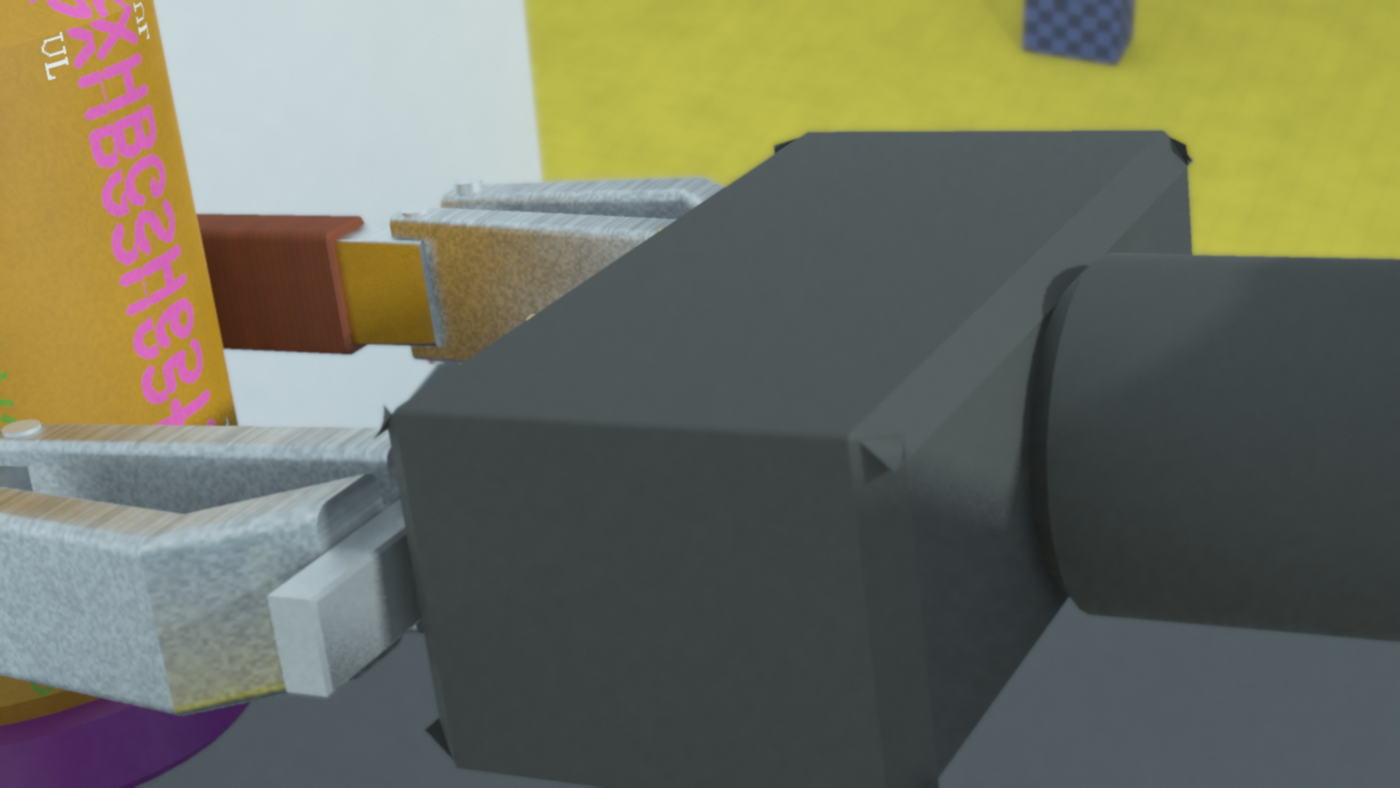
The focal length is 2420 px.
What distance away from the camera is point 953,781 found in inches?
21.80

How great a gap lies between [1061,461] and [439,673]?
0.069 meters

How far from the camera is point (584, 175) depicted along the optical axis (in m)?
2.422

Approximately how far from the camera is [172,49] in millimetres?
537

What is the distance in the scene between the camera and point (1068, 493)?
0.834ft

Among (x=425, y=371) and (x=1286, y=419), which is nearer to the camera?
(x=1286, y=419)

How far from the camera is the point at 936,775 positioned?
0.781 ft

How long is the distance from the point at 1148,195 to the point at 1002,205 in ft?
0.067

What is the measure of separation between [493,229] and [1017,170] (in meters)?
0.082

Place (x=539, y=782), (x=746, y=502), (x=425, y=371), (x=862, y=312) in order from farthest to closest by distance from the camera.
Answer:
1. (x=425, y=371)
2. (x=539, y=782)
3. (x=862, y=312)
4. (x=746, y=502)

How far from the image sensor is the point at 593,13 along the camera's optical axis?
2.689 metres

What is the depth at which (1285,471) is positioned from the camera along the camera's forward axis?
0.798 ft

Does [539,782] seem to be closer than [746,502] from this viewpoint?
No

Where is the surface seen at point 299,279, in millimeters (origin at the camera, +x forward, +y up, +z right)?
(363, 17, -60)

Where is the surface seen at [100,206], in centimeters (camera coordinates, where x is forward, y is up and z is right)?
(31.9, 2.5, -7.9)

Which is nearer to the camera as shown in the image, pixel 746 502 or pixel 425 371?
pixel 746 502

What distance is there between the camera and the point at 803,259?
278mm

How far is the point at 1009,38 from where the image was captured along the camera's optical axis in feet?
8.527

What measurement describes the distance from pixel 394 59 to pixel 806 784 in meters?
0.421

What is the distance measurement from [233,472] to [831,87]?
7.532ft

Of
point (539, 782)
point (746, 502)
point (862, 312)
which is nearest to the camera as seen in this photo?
point (746, 502)

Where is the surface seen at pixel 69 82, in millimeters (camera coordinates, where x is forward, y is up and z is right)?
(313, 40, -81)

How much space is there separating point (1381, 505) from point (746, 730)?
6.7 cm
